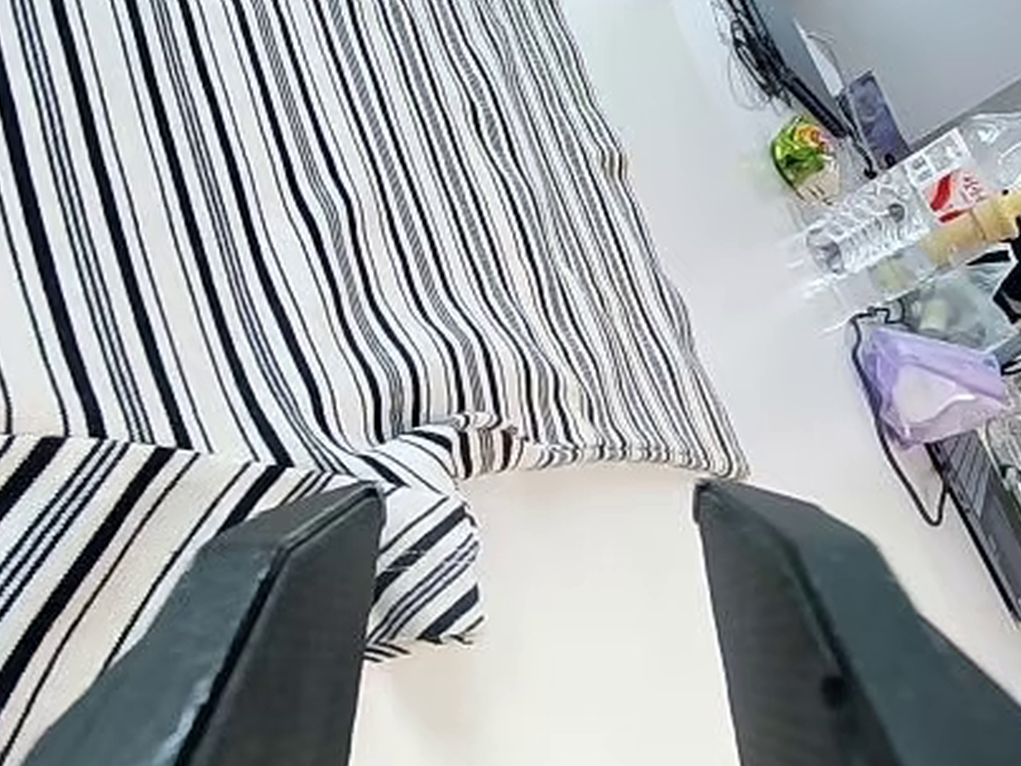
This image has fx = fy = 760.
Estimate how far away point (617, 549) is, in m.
0.274
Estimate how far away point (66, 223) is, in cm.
16.2
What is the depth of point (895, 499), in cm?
61.7
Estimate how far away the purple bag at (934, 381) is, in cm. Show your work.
True span ≈ 9.5 cm
Edge pixels: (920, 336), (953, 437)
Span in the image = √((953 − 920)² + (437 − 336)²) = 106 px
Depth = focal length × true span / span in the image = 760 × 9.5 / 106 = 68.1 cm
